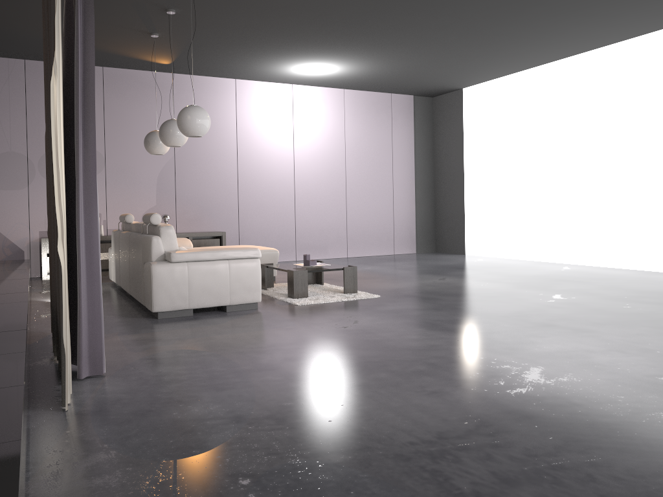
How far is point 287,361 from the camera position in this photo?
3240mm

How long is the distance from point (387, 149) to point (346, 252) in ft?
6.79

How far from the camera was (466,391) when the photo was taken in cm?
264

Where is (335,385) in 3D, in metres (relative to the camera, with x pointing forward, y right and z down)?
(2.78, 0.02, 0.80)

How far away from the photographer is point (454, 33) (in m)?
7.06

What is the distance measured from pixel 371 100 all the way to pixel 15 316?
8.15 m

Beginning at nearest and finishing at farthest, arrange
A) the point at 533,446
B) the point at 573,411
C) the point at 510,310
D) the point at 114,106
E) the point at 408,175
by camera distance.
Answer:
the point at 533,446, the point at 573,411, the point at 510,310, the point at 114,106, the point at 408,175

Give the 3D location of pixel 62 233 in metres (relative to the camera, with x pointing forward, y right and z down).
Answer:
(2.49, -1.17, 0.06)

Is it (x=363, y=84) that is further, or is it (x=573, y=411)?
(x=363, y=84)

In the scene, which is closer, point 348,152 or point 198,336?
point 198,336

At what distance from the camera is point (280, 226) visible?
963 centimetres

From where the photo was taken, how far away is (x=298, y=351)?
3473mm

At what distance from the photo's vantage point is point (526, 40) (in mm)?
7419

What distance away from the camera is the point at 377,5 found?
6045 mm

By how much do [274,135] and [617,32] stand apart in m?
5.20

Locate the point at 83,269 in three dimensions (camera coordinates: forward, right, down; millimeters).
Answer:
(2933, -1267, 253)

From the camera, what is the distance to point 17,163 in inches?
308

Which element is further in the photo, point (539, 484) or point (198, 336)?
point (198, 336)

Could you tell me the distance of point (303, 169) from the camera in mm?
9818

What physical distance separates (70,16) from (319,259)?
699 centimetres

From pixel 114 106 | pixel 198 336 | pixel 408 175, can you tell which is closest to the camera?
pixel 198 336

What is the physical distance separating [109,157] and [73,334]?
18.6 feet

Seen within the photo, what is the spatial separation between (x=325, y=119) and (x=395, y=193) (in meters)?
1.92
